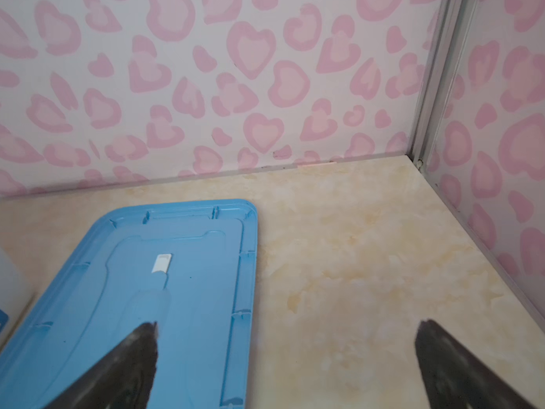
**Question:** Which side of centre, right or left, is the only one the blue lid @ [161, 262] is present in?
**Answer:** left

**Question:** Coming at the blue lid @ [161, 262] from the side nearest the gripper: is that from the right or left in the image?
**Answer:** right

